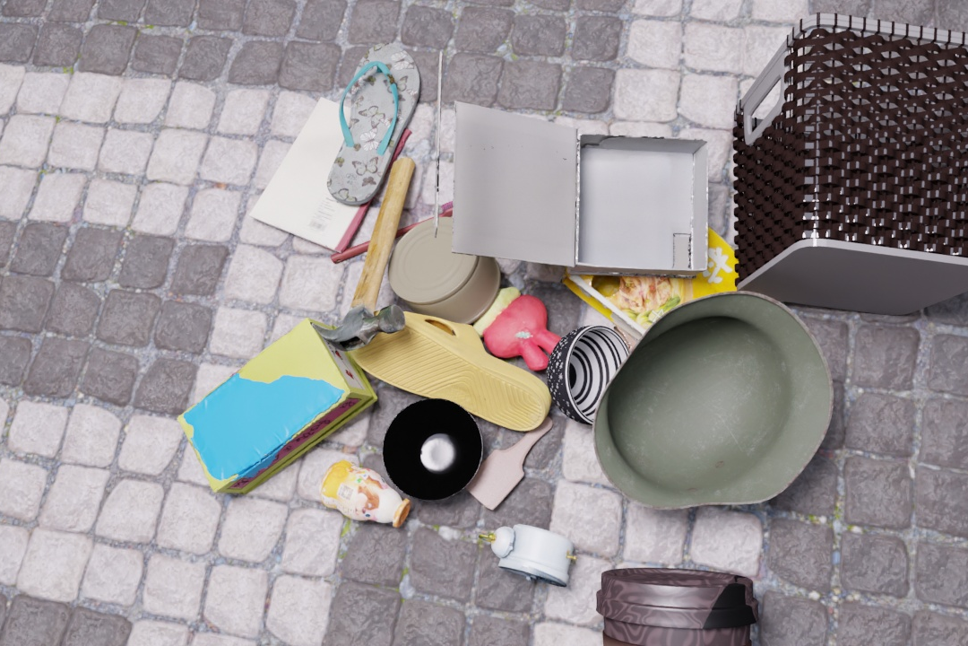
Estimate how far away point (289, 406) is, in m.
0.987
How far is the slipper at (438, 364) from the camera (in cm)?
102.0
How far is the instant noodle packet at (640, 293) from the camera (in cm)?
103.9
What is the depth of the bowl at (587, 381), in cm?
100.2
